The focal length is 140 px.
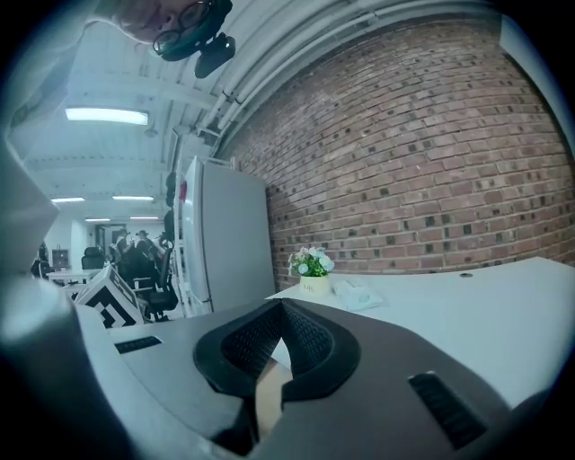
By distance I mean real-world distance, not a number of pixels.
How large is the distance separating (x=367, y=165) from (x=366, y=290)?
0.593m

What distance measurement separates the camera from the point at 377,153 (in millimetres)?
552

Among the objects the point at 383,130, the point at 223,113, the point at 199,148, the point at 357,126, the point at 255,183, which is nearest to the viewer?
the point at 383,130

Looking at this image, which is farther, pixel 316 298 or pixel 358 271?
pixel 358 271

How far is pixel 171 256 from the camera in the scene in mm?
1253

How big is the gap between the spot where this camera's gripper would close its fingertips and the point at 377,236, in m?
0.655

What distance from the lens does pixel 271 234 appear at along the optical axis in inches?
42.37

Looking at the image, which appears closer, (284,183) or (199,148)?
(284,183)

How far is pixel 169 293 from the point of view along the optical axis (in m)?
1.142

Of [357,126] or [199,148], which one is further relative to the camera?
[199,148]

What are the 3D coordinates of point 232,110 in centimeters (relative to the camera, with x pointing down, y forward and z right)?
(-129.1, 110.5, -58.4)

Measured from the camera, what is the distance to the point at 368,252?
24.19 inches

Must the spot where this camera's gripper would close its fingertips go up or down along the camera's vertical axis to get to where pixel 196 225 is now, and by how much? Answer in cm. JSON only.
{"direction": "up", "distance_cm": 8.3}

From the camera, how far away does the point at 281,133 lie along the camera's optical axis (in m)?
0.969

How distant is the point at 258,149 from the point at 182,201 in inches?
32.26

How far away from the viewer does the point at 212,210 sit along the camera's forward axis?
70.7 cm

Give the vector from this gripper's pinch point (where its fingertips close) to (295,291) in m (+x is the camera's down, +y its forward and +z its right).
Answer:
(0.205, 0.439, 0.042)

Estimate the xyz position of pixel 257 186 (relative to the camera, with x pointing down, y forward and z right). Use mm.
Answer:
(-329, 964, -219)

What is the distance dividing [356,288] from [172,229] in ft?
4.991

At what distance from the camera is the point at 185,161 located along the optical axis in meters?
1.002

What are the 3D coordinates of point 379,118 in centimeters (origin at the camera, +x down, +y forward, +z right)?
(-59.8, 51.0, 49.1)

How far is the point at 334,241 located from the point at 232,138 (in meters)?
1.847

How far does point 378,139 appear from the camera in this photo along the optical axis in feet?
1.764

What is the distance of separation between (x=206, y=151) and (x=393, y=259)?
2445 millimetres

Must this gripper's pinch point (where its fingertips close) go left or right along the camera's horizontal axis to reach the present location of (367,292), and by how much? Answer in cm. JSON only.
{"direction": "right", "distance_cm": 24.1}

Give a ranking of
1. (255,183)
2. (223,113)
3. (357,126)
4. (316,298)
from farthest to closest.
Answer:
(223,113) → (255,183) → (357,126) → (316,298)

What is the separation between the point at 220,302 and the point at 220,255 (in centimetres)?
26.8
